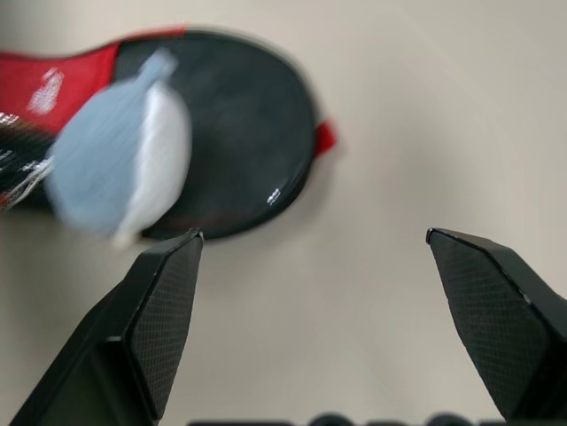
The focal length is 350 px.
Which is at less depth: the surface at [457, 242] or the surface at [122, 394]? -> surface at [122, 394]
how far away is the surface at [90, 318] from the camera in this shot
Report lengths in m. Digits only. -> 0.06
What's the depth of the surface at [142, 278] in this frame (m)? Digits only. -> 0.07
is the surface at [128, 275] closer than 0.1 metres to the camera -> yes
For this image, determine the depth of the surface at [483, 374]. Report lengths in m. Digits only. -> 0.08
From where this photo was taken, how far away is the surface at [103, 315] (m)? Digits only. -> 0.06
